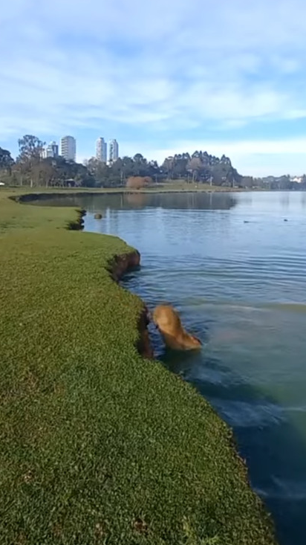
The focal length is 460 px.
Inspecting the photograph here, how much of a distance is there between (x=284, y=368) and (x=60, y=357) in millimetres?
4291

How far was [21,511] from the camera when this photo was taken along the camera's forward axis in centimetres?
380

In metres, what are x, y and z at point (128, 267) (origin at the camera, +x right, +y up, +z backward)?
(-0.94, 0.22, -17.55)

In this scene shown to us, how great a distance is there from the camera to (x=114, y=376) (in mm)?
6298

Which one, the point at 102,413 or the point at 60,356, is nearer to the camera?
the point at 102,413

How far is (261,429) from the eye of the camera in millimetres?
6643

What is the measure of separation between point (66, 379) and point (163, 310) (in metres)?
4.29

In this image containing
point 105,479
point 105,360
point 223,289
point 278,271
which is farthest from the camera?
point 278,271

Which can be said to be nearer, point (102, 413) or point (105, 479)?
point (105, 479)

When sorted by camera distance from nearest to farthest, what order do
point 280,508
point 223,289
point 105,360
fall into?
point 280,508
point 105,360
point 223,289

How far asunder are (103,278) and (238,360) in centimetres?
461

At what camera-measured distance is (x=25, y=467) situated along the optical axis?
14.1ft

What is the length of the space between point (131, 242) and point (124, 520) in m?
22.4

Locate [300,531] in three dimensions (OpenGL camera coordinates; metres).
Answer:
(1.45, -2.54, -4.82)

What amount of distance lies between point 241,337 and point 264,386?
2471 mm

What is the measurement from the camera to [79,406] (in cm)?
543

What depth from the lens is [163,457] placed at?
457cm

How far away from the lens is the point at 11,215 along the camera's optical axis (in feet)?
98.0

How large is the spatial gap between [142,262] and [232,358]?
1114cm

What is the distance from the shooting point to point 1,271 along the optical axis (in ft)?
39.5

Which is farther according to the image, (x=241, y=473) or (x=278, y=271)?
(x=278, y=271)

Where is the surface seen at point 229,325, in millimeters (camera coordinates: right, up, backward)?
(1862, -1258, -11338)

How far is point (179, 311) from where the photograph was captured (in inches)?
495
